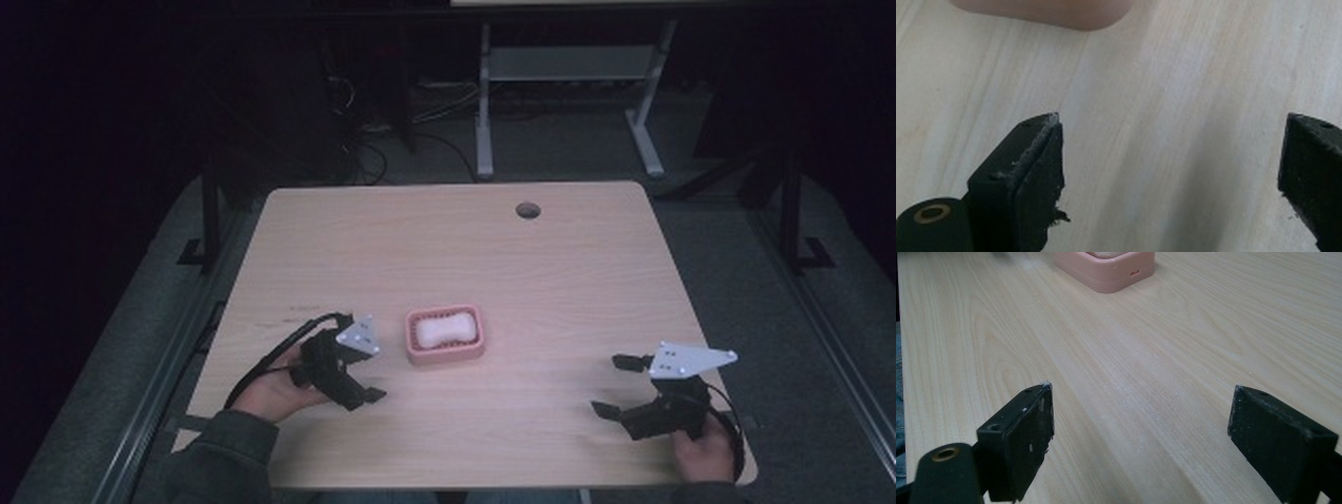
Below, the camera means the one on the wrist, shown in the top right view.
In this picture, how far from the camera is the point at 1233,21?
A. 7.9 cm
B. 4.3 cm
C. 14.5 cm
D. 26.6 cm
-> C. 14.5 cm
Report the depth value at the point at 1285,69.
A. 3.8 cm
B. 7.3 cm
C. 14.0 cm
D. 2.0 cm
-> C. 14.0 cm
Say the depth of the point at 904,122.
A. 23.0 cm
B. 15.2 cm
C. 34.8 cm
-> B. 15.2 cm
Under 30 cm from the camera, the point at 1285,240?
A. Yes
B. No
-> A. Yes
